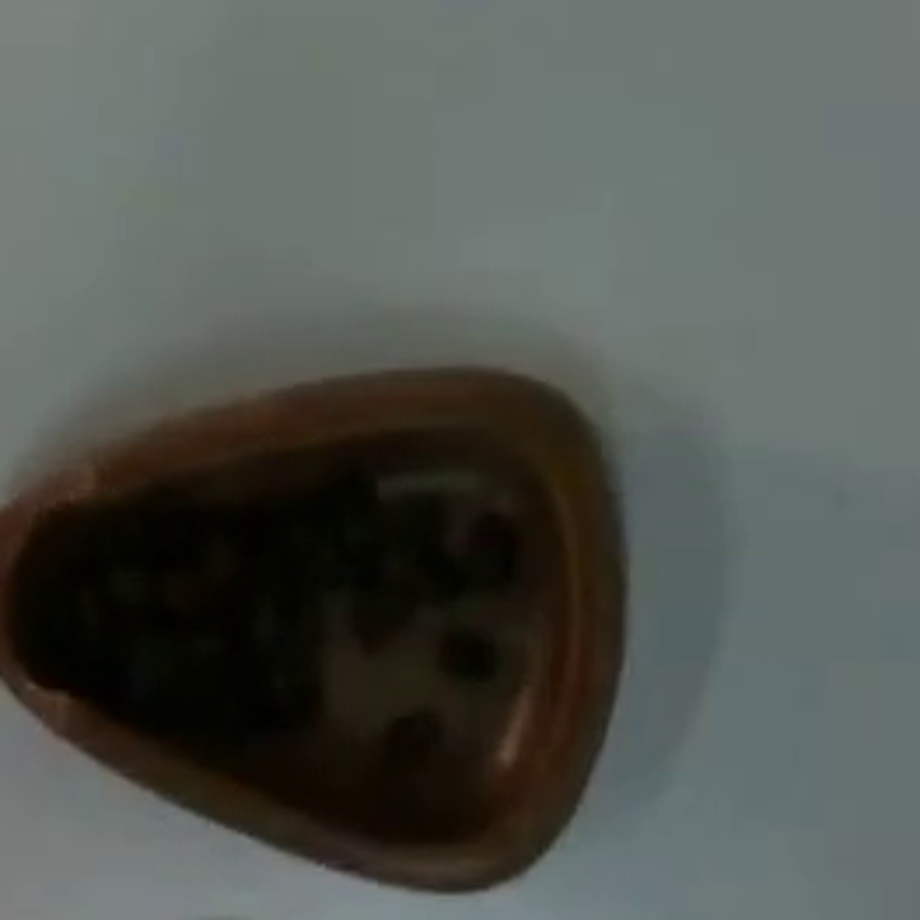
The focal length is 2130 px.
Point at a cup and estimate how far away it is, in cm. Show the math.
Position in the image: (313, 620)
Edges: (297, 386), (297, 851)
Size in pixels = 851 - 386 = 465 px
Physical size ≈ 6.6 cm
Depth = focal length × physical size / size in pixels = 2130 × 6.6 / 465 = 30.2 cm
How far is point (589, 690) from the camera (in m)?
0.30
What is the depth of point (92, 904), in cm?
32.5
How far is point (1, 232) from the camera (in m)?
0.33
